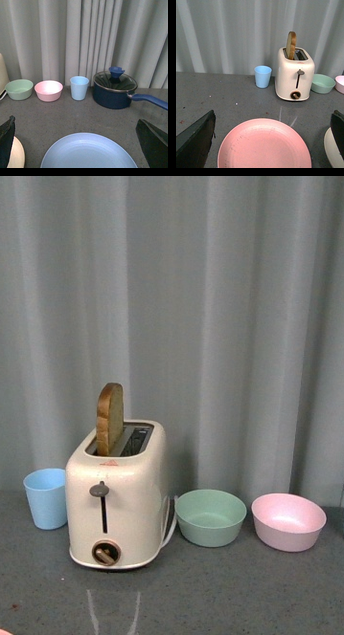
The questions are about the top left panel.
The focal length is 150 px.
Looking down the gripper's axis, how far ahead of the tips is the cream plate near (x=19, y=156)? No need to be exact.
Approximately 15 cm
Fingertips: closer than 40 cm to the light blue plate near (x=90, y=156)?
Yes
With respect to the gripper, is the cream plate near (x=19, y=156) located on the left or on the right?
Left
